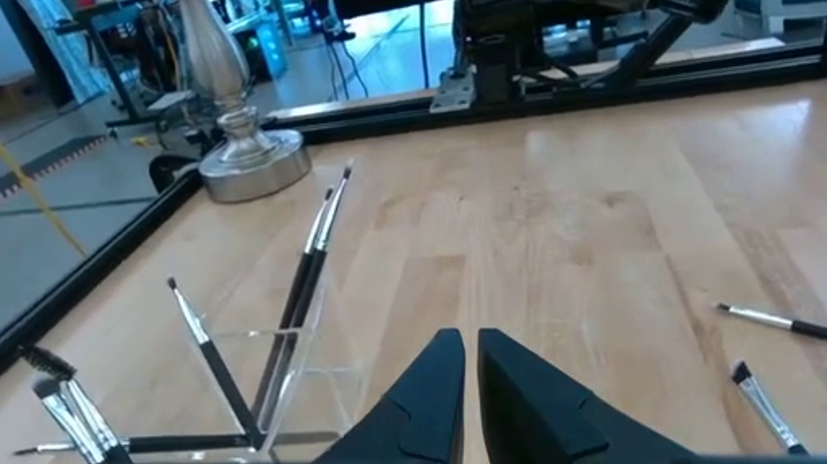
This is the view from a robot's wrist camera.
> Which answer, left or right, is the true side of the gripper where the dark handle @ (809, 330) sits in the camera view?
right
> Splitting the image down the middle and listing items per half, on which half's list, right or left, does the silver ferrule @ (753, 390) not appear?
left
